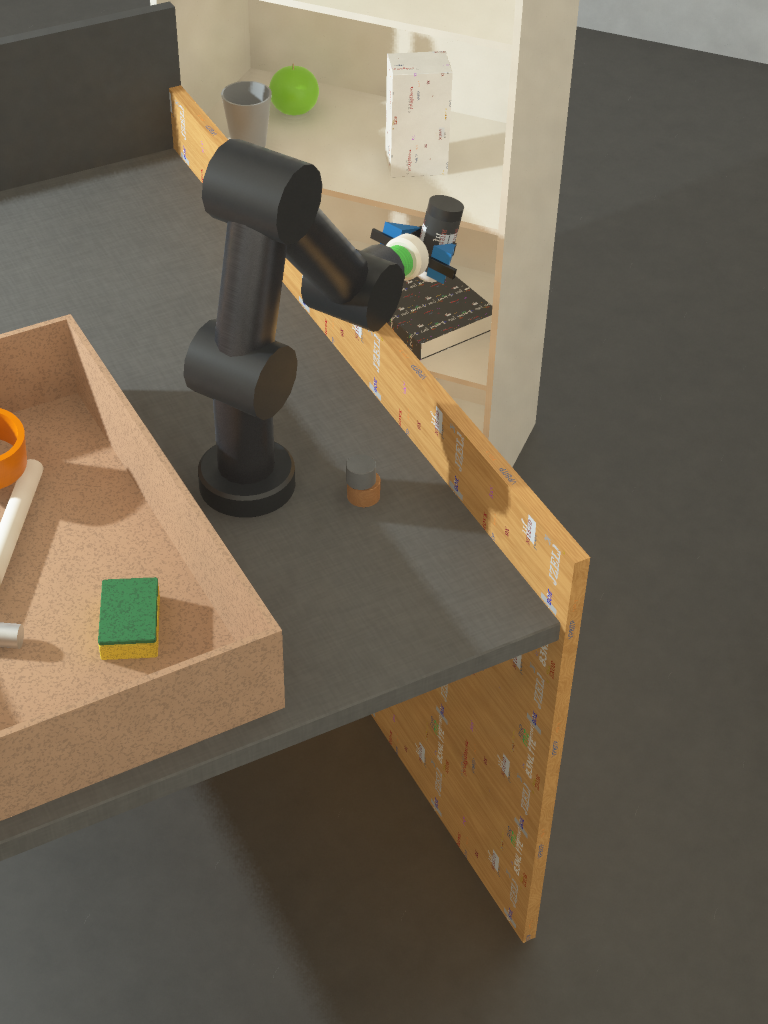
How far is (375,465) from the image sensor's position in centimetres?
192.7

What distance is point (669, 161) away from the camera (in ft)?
12.297

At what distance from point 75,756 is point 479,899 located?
0.874 m

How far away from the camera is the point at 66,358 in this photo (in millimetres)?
2053

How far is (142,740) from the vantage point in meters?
1.643

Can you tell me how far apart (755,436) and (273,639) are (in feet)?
5.365

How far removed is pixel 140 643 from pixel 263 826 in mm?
716

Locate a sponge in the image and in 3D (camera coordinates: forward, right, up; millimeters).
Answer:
(129, 618), at (1769, -276, -115)

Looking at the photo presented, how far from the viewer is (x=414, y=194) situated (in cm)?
250.9

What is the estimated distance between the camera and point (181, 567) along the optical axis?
187.0 cm

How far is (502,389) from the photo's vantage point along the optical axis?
2716 mm

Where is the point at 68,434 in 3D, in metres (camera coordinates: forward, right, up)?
(2.036, -0.394, 0.097)

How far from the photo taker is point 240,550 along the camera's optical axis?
1896mm

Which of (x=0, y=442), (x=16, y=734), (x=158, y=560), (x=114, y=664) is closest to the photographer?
(x=16, y=734)

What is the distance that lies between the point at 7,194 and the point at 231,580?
0.986 m

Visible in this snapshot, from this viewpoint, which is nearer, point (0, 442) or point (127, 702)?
point (127, 702)

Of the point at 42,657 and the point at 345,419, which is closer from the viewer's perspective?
the point at 42,657

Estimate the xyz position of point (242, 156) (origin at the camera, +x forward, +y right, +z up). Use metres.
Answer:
(1.716, -0.149, 0.374)
